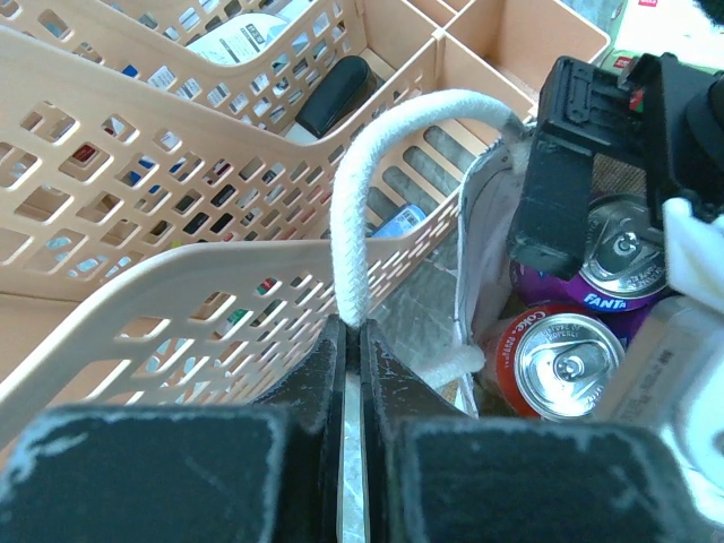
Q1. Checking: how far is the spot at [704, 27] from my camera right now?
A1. 31 cm from the camera.

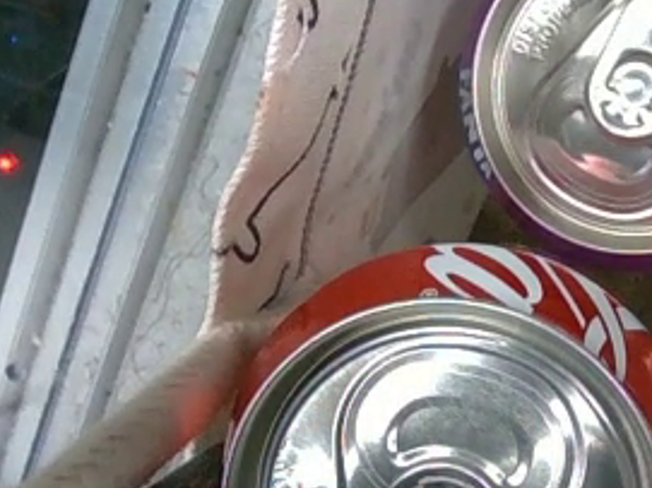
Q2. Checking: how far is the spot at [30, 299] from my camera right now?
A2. 34 cm from the camera.

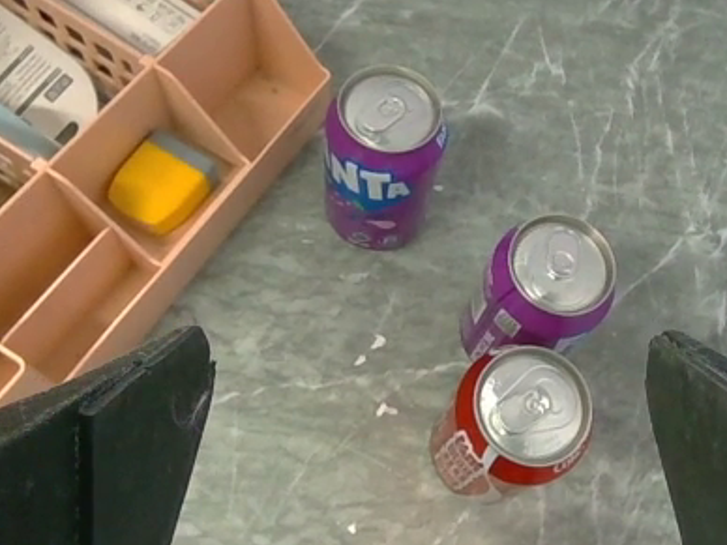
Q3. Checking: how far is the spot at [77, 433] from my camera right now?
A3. 10 cm from the camera.

